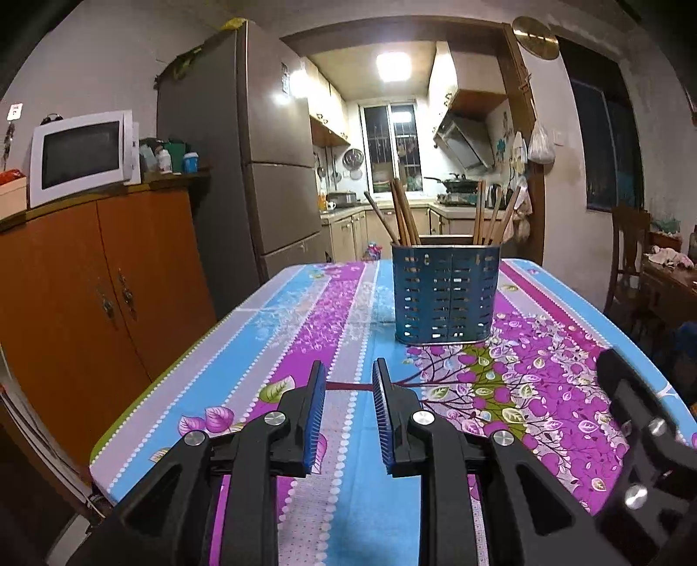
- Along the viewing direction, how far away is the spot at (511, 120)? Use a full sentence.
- The spot at (511, 120) is at a depth of 51.6 inches.
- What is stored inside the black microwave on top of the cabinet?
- The microwave is white, not black, and its contents cannot be seen.
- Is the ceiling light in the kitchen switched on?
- Yes, it is on.
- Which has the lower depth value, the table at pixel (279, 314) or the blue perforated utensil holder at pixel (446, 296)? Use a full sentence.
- Comparing the table at pixel (279, 314) with the blue perforated utensil holder at pixel (446, 296), the nearer to the camera is the blue perforated utensil holder.
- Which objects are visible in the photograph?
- A refrigerator, a microwave, a cabinet, a table with a patterned cloth, a perforated holder with chopsticks, a range hood, a window, a chair and gripper jaws.
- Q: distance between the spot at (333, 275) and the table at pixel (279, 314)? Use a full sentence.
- The segment joining the spot at (333, 275) and the table at pixel (279, 314) has a length of 9.3 inches.
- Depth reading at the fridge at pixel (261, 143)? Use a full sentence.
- From the viewpoint of this photo, the fridge at pixel (261, 143) is 34.4 inches away.
